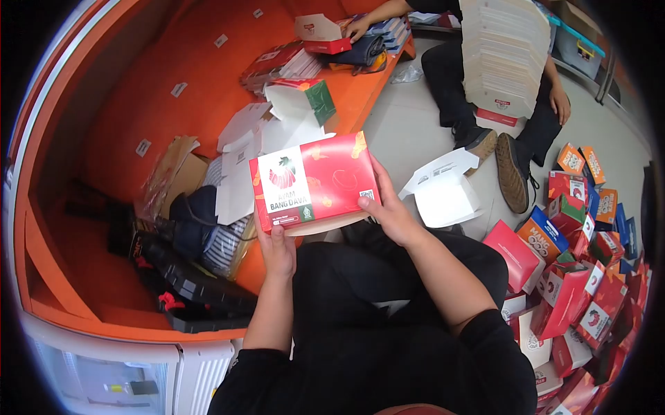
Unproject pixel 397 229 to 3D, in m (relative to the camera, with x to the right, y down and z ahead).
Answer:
(0.088, 0.020, 0.281)

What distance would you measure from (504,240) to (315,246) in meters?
0.482

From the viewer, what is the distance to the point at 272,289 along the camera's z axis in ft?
1.075

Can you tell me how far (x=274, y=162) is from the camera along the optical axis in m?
0.290

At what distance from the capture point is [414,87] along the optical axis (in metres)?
0.813

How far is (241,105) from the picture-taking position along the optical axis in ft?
2.931

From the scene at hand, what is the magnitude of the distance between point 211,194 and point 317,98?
0.412 m

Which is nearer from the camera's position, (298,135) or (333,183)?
(333,183)

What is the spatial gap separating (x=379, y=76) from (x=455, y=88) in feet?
0.995

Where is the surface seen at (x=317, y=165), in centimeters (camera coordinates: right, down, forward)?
(-2.0, -6.7, 28.7)

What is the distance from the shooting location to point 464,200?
22.67 inches

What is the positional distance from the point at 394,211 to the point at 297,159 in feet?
0.495

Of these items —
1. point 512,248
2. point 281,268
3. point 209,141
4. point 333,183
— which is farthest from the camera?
point 209,141

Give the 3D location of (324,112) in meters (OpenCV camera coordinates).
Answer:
(-0.021, -0.255, 0.491)

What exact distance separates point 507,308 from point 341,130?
0.713 meters

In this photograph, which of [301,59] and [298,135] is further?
[301,59]

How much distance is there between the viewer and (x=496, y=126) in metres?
0.554

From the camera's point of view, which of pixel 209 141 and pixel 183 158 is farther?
pixel 209 141

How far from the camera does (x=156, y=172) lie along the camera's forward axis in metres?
0.666

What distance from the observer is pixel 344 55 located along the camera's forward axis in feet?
2.257

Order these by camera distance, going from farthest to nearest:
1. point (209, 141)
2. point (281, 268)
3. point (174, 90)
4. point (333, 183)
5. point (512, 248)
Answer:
point (209, 141), point (174, 90), point (512, 248), point (281, 268), point (333, 183)

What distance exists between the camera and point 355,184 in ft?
0.936

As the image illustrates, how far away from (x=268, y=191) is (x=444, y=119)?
748 millimetres
